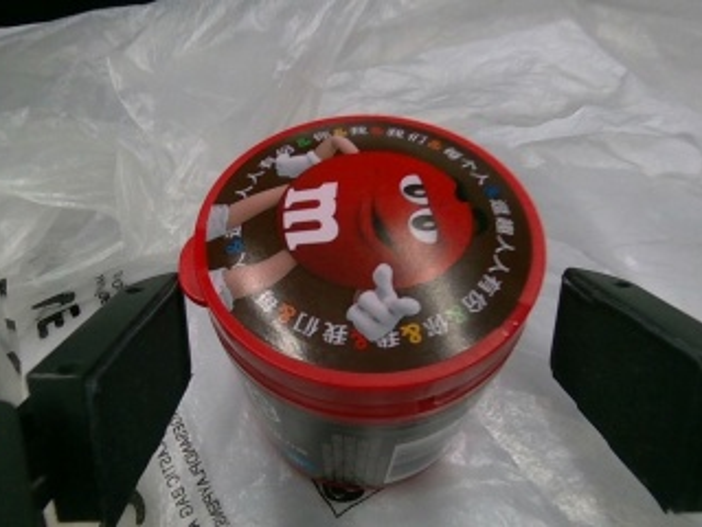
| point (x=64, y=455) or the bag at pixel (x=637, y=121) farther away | bag at pixel (x=637, y=121) |
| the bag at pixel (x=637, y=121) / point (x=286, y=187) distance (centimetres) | 11 |
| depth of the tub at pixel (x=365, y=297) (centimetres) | 8 |
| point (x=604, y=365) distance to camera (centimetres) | 8 |
